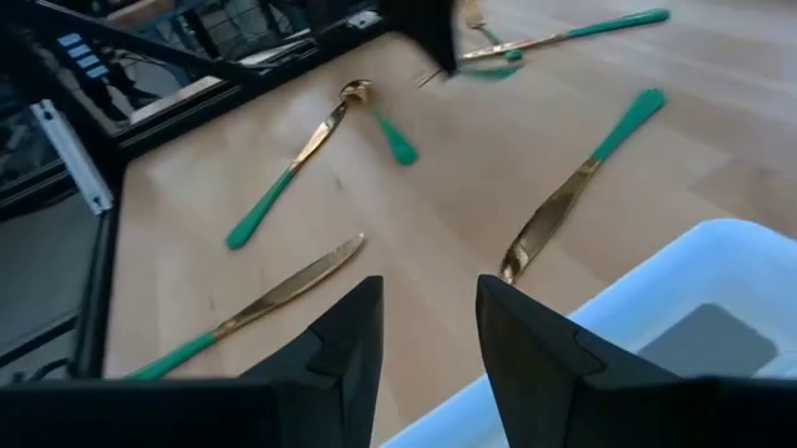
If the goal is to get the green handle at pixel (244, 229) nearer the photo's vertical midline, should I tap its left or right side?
Left.
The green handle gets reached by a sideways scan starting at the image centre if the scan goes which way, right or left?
Left.
